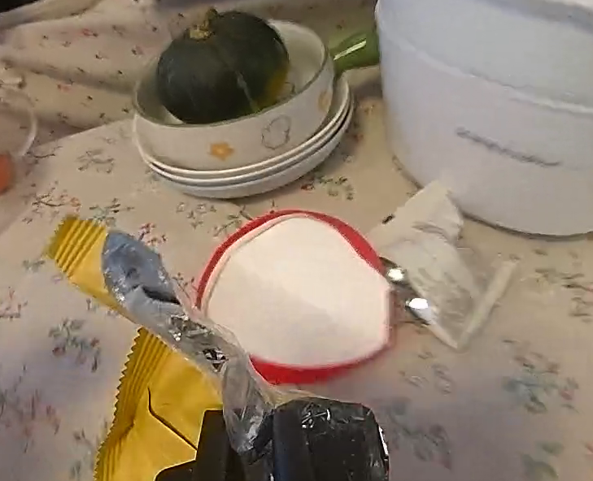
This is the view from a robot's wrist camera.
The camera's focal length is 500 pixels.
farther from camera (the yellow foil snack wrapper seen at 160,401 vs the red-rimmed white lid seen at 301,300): red-rimmed white lid
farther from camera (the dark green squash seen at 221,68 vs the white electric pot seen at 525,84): dark green squash
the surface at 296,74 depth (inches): 13.7
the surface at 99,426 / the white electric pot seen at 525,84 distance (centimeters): 30.1
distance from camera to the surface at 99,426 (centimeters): 25.9
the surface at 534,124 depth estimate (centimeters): 24.7
